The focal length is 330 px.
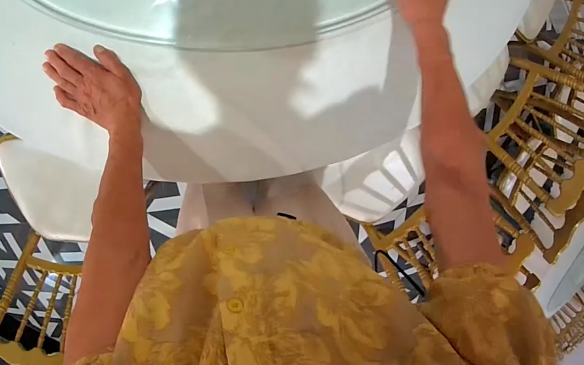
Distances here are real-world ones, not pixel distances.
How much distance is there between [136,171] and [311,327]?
0.970 ft

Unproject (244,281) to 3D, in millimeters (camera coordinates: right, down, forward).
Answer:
(-40, 89, 286)

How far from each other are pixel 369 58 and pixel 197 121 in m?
0.294

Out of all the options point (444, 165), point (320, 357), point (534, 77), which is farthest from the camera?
point (534, 77)

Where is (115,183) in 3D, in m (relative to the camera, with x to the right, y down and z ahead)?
(-0.215, 0.008, 0.369)

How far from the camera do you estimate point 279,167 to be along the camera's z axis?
1.924 feet

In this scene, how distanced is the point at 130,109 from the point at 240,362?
1.203ft

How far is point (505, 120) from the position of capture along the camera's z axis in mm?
942

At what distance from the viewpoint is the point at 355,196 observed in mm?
1034

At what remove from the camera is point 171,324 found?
0.249 meters

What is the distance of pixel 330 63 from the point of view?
49.3 cm

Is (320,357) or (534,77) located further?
(534,77)

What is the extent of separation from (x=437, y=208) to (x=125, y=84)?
449 millimetres

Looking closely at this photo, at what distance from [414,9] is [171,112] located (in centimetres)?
39.7

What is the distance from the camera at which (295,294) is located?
0.283 meters

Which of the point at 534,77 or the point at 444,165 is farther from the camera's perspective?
the point at 534,77

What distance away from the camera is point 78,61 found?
38.8 centimetres

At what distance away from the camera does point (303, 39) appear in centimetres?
46.3

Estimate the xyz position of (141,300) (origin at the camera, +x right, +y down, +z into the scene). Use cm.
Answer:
(-12.4, 10.7, 25.4)

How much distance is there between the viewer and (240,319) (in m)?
0.258

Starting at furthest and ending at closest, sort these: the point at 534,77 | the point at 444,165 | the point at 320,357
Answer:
1. the point at 534,77
2. the point at 444,165
3. the point at 320,357

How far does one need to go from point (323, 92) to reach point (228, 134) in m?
0.166
